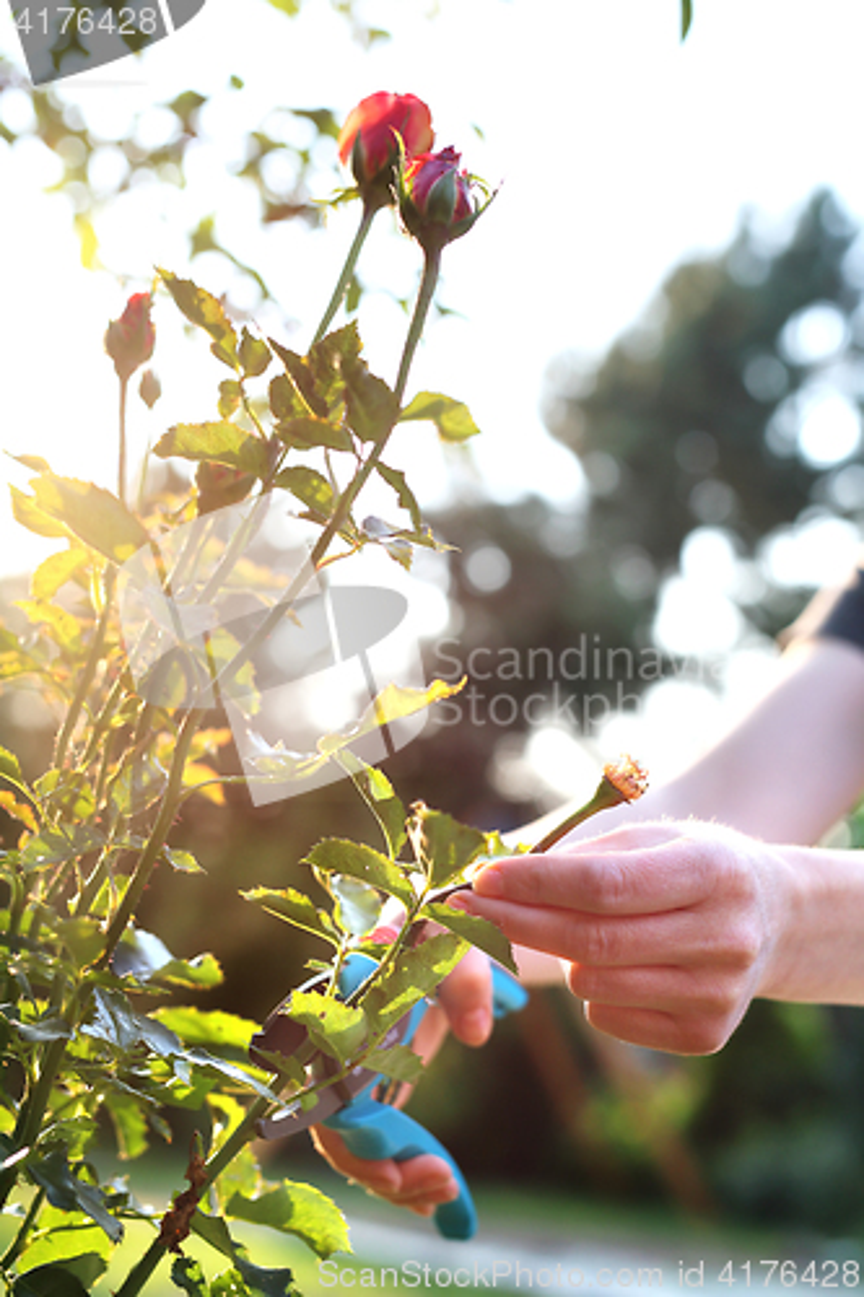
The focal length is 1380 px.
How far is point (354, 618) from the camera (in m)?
0.37
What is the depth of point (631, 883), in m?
0.41
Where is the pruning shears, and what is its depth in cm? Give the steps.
Position in the image: (364, 1088)
Edge pixels: (302, 987), (476, 1230)
Apparent size = √((476 - 302)² + (1230 - 987)²) = 299 px
Physical size ≈ 10.7 cm
Distance = focal length × physical size / apparent size = 1380 × 10.7 / 299 = 49.4 cm
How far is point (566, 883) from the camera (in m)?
0.39
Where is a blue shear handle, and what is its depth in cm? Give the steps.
Position in the image: (403, 1145)
Edge pixels: (351, 1103), (476, 1223)
Apparent size = √((476 - 351)² + (1223 - 1103)²) = 173 px
Physical size ≈ 6.3 cm
Distance = focal length × physical size / apparent size = 1380 × 6.3 / 173 = 50.3 cm
